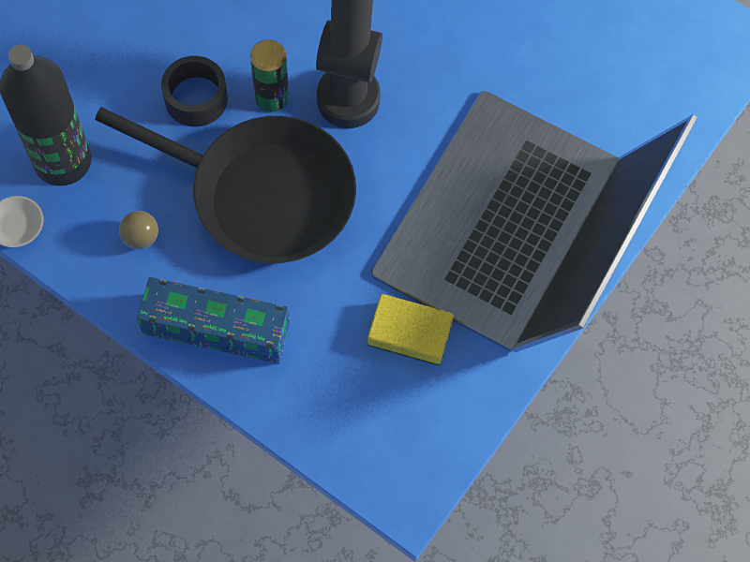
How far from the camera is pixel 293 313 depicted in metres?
2.072

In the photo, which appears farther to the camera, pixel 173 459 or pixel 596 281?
pixel 173 459

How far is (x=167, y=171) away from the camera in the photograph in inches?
84.62

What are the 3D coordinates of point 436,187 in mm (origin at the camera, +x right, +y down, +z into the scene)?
(92, -140, 2138)

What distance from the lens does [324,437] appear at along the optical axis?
2.006 metres

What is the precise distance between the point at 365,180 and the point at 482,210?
0.183 metres

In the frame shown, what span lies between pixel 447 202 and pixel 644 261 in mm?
811

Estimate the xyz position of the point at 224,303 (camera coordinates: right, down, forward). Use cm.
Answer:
(-21.2, 3.2, 200.3)

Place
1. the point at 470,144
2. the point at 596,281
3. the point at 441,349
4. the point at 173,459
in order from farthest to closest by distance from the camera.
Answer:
the point at 173,459, the point at 470,144, the point at 441,349, the point at 596,281

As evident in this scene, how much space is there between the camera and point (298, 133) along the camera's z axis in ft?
7.054

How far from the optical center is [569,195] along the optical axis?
2.138 metres

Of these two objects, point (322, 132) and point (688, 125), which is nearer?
point (688, 125)

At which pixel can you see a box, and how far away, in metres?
(214, 319), 1.994 metres

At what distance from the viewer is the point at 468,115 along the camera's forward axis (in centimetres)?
218.4

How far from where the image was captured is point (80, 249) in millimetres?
2100

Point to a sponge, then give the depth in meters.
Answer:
(410, 330), 2.029 meters

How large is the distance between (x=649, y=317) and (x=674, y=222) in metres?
0.212

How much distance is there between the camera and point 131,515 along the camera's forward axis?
2607mm

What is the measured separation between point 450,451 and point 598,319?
2.788 ft
